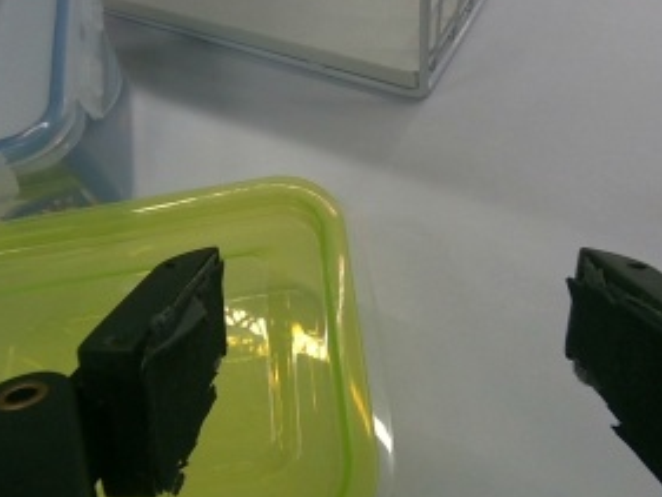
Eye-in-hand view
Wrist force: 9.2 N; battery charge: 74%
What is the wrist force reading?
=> The wrist force reading is 9.2 N.
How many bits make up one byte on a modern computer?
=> One byte is made up of eight bits.
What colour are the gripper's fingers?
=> The gripper's fingers are black.
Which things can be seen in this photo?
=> In view are two gripper fingers, a green plastic lid or container, a clear container with blue edging, part of a wire-framed object and a pale surface.
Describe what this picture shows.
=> A gripper with two worn dark fingers is held over a pale surface, with a translucent green plastic lid or container beneath one finger, a clear container with blue edging at the upper left and part of a wire-framed object at the top.
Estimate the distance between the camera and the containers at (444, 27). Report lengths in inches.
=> 9.8 in
